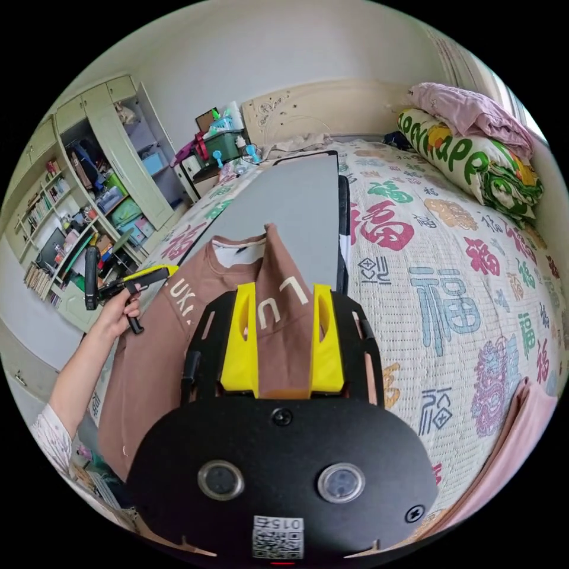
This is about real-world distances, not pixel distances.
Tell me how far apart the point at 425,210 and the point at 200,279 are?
66.0cm

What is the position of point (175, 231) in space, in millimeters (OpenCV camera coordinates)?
(-578, -309, 747)

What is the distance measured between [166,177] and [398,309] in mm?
3307

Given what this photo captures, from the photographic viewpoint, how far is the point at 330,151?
2.888 ft

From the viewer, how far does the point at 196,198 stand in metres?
1.774

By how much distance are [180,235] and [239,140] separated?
4.635ft

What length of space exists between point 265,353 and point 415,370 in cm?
22.4

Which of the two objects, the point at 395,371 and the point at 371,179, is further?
the point at 371,179

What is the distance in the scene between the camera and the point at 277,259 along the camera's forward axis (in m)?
0.279

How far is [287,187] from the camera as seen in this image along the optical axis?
2.010 feet

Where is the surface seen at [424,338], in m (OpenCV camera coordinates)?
(0.215, 0.074, 0.205)

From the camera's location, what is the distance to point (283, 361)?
0.722 ft

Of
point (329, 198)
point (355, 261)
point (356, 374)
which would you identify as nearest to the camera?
point (356, 374)

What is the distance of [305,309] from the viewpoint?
230 mm

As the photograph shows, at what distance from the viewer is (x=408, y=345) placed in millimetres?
208

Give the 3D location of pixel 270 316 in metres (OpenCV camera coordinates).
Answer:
(-0.024, 0.040, 0.259)

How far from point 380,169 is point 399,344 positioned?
2.587 ft

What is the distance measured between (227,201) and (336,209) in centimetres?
55.3

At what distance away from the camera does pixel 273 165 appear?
37.67 inches

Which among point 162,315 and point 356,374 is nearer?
point 356,374

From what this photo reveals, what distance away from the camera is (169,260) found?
21.95 inches

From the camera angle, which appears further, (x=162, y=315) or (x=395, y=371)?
(x=162, y=315)

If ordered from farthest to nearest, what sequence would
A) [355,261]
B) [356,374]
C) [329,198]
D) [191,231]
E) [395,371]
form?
[191,231], [329,198], [355,261], [395,371], [356,374]
